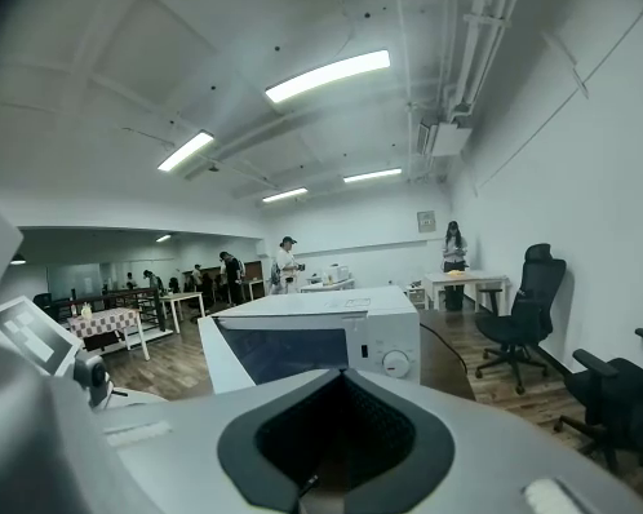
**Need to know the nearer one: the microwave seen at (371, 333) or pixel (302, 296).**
the microwave seen at (371, 333)

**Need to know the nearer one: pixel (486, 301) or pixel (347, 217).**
pixel (486, 301)

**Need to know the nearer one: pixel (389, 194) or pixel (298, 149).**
pixel (298, 149)

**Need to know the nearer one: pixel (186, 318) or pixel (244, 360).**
pixel (244, 360)

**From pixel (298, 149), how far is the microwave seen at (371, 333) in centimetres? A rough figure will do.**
424 cm

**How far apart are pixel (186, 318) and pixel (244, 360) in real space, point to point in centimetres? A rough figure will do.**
576 cm

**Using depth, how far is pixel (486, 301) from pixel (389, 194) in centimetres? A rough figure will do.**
349 cm

